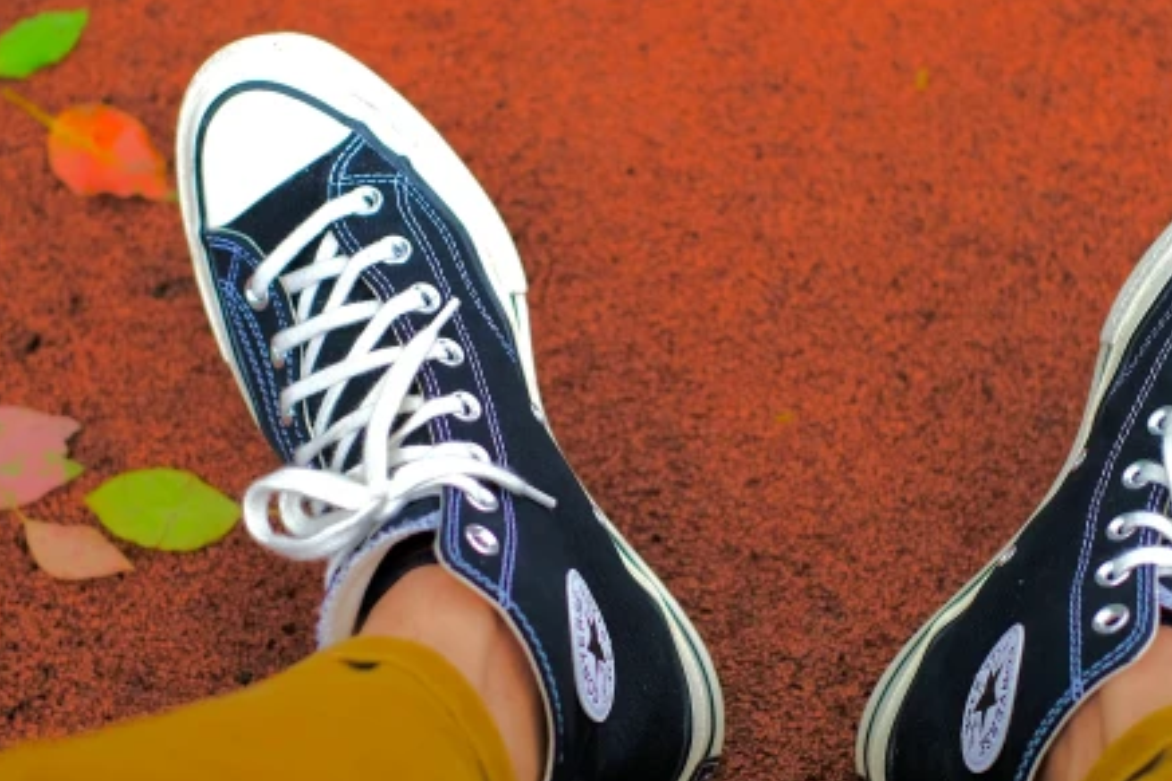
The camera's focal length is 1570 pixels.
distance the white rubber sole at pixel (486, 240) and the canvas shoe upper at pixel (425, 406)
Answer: 0.073 metres
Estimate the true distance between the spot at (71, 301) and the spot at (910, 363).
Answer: 0.279 metres
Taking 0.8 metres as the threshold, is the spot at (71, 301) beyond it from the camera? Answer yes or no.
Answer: no
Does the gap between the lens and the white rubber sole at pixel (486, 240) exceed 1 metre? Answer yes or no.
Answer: no
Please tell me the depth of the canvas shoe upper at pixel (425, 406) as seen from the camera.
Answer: 0.470 metres
